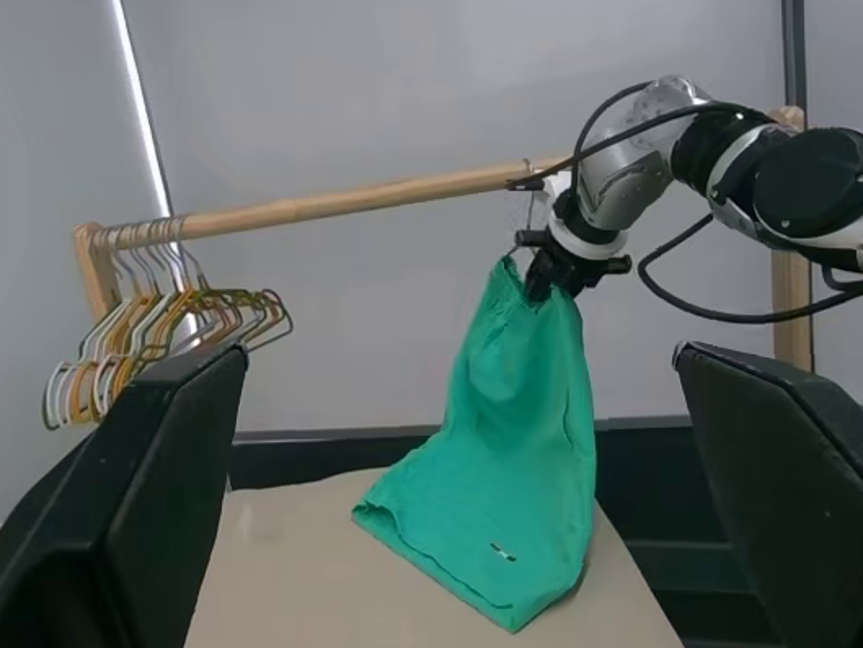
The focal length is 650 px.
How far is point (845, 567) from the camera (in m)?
0.067
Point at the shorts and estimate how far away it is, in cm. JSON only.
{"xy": [506, 443], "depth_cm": 65.4}
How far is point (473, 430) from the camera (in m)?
0.686
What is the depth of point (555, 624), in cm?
43.3
